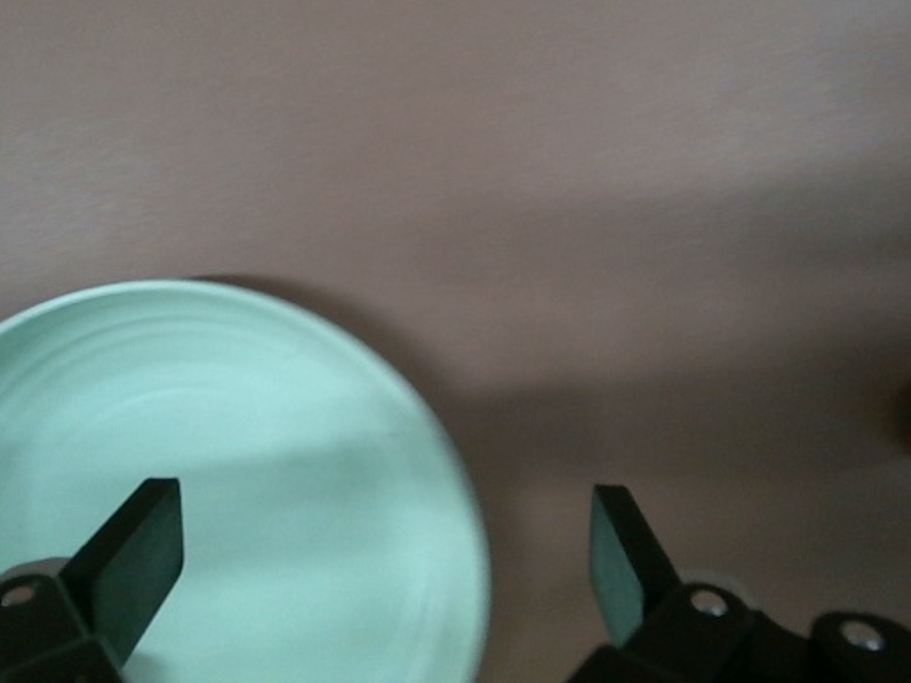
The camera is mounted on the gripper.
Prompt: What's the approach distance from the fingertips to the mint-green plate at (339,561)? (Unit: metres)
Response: Approx. 0.068 metres

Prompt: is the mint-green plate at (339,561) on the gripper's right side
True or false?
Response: False

